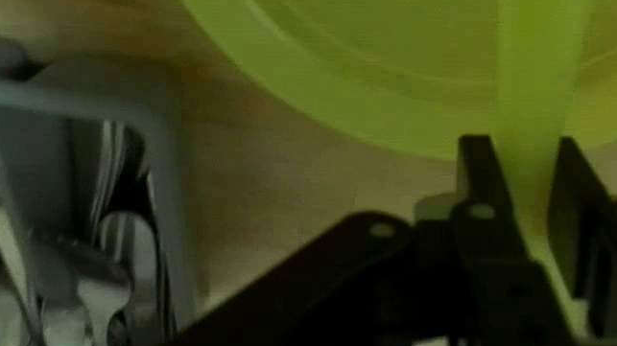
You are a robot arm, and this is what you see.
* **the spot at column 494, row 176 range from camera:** 14 cm.
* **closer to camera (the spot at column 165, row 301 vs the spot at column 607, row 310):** The spot at column 607, row 310.
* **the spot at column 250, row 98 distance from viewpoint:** 26 cm.
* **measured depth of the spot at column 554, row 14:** 13 cm.
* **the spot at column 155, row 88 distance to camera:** 24 cm.
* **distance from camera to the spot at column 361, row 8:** 22 cm.
